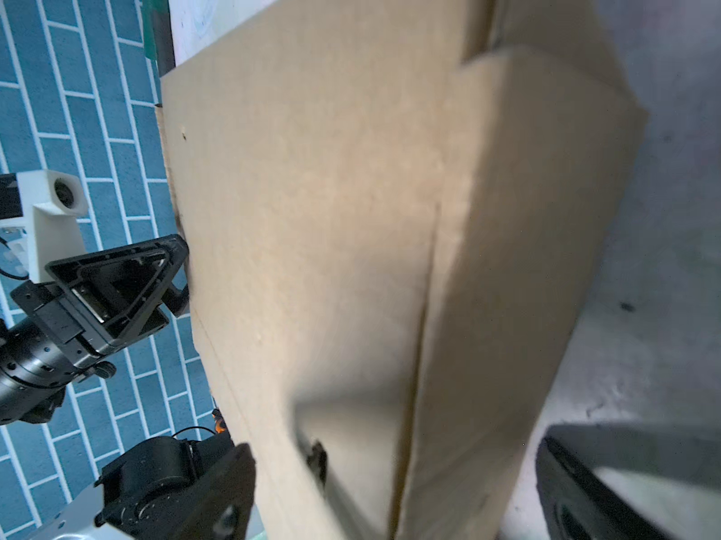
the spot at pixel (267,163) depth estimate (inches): 3
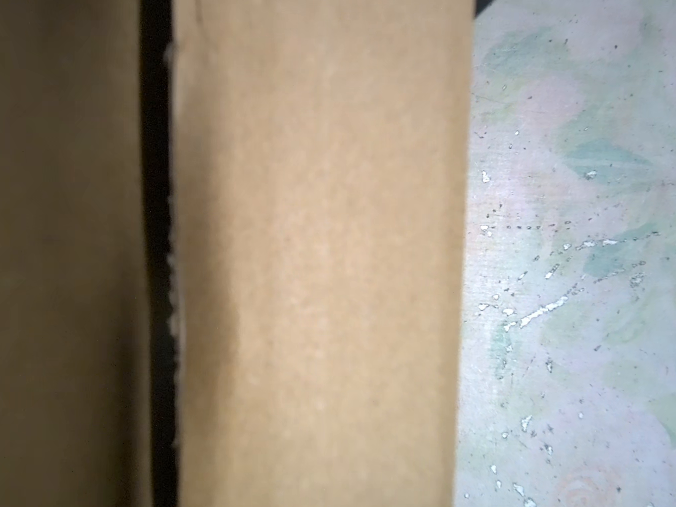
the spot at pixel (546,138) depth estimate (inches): 9
